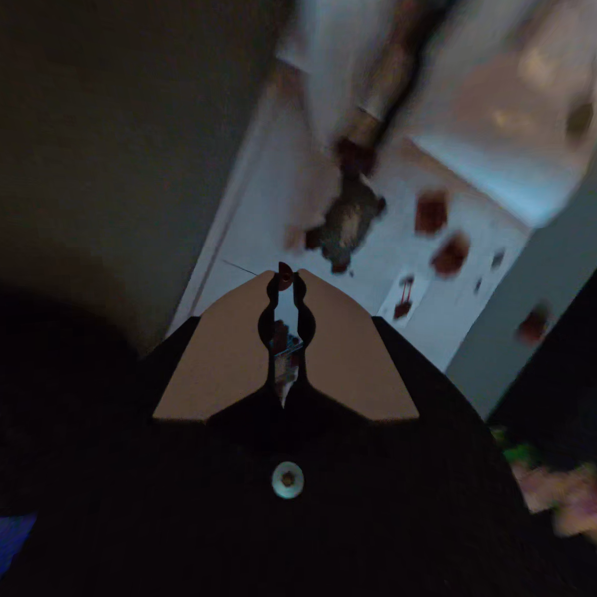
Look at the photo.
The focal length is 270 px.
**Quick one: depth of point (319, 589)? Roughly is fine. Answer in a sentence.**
From the viewpoint of this photo, point (319, 589) is 4 centimeters away.

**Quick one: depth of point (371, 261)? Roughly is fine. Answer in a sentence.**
From the viewpoint of this photo, point (371, 261) is 16 centimeters away.

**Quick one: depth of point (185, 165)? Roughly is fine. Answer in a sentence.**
From the viewpoint of this photo, point (185, 165) is 13 centimeters away.

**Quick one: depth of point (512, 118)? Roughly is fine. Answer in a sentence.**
From the viewpoint of this photo, point (512, 118) is 15 centimeters away.

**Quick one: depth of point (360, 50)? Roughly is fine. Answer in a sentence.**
From the viewpoint of this photo, point (360, 50) is 9 centimeters away.

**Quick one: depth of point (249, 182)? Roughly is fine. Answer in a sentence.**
From the viewpoint of this photo, point (249, 182) is 14 centimeters away.

